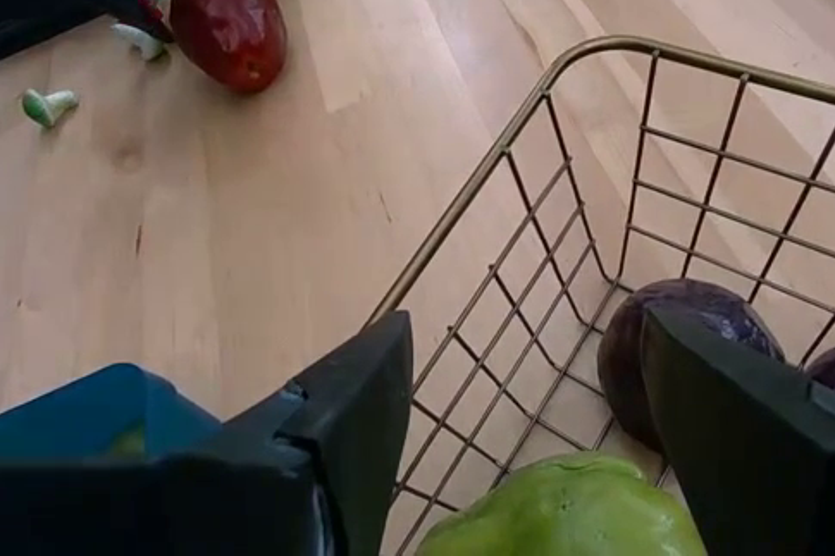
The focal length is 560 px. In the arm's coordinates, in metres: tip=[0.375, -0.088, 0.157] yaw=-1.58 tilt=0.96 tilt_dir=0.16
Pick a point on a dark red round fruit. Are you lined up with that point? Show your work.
Dark red round fruit: pixel (618, 360)
Going straight down, the gripper lands at: (568, 455)
Gap right in the image: about 0.022 m
Gap up in the image: about 0.036 m
Image right, in the arm's axes = (cos(yaw), sin(yaw)) = (cos(-1.58), sin(-1.58)) = (-0.009, -1.000)
Image up, in the arm's axes = (-sin(yaw), cos(yaw)) = (1.000, -0.009)
Move = gap right * image right + gap up * image up = 0.022 * (-0.009, -1.000) + 0.036 * (1.000, -0.009) = (0.036, -0.022) m
Target = tip + move = (0.375, -0.088) + (0.036, -0.022) = (0.411, -0.110) m
Distance to move = sqrt(0.036^2 + (-0.022)^2) = 0.042 m
Lined up (within 0.02 m)? 0.042 >= 0.02, so no
